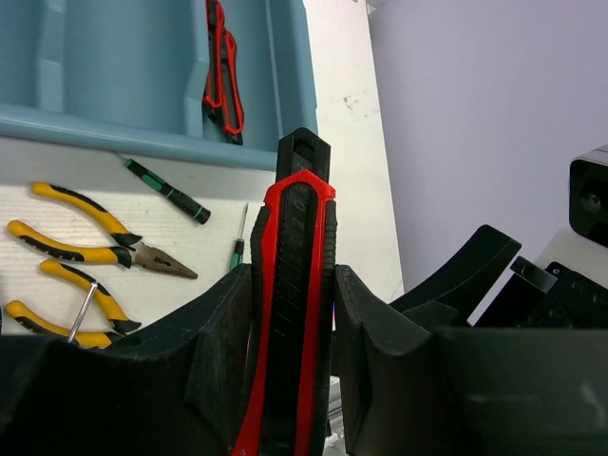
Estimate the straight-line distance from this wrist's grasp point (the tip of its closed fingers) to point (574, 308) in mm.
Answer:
121

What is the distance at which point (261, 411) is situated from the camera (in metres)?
0.119

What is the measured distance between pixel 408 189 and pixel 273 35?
383mm

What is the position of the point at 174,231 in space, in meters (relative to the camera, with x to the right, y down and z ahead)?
(-0.138, -0.002, 0.387)

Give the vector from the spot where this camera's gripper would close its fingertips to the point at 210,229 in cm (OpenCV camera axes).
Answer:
(-10.2, -2.1, 26.8)

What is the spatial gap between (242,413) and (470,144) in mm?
631

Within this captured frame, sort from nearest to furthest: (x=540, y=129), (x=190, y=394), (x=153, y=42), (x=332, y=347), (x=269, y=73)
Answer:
(x=190, y=394) → (x=332, y=347) → (x=153, y=42) → (x=269, y=73) → (x=540, y=129)

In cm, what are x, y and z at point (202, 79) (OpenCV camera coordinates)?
(-10.2, -15.2, 36.4)

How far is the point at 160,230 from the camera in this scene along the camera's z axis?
37.7 cm

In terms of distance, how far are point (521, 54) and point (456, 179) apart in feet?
0.700

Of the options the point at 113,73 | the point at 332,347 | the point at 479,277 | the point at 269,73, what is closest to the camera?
the point at 332,347

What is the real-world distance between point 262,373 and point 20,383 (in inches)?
3.74

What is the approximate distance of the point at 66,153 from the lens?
12.91 inches

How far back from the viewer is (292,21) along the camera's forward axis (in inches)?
17.38

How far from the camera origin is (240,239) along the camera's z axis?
1.431 ft

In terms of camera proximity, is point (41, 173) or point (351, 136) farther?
point (351, 136)

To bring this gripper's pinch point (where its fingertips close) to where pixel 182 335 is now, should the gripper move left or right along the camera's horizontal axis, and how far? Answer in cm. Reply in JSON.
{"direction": "left", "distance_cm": 2.0}

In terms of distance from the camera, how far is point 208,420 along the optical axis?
8.3 cm

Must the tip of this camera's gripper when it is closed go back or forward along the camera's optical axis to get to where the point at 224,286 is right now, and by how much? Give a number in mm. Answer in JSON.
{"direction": "back", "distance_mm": 32}

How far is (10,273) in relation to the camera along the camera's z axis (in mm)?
288

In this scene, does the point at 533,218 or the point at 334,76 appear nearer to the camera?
the point at 533,218

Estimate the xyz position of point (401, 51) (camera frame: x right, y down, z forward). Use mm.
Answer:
(188, -359, 730)

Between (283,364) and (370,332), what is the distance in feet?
0.182

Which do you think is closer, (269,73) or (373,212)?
(269,73)

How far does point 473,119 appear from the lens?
628 millimetres

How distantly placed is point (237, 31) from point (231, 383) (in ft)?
1.554

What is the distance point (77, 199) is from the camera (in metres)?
0.316
